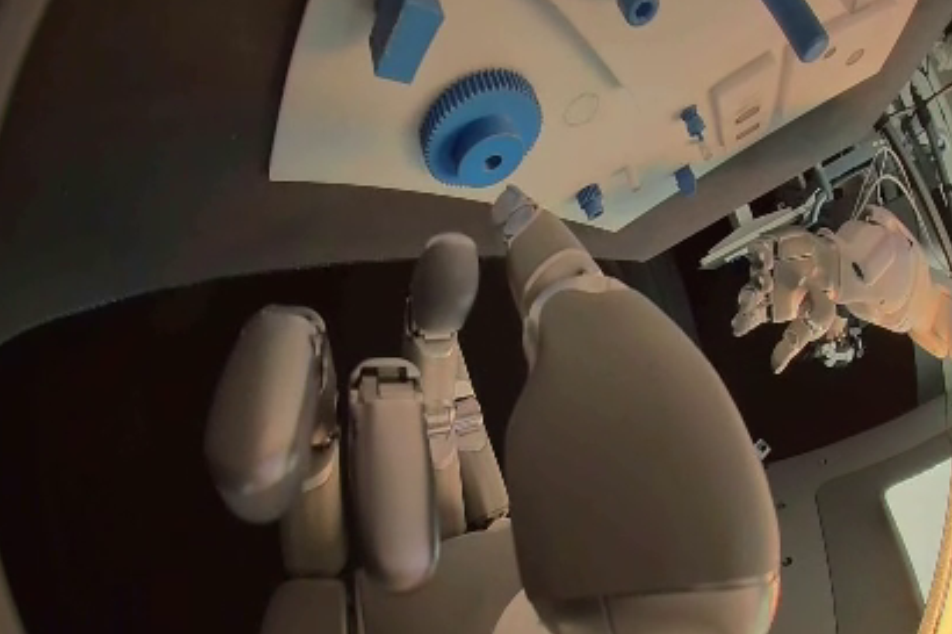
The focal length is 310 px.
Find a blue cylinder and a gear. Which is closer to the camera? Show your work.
Blue cylinder: at (637, 8), depth ≈ 7.7 cm
Gear: at (481, 126), depth ≈ 12.2 cm
Comparison: 7.7 < 12.2
Closer: blue cylinder
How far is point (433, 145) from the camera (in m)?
0.126
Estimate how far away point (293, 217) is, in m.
0.146
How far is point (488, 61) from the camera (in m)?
0.110
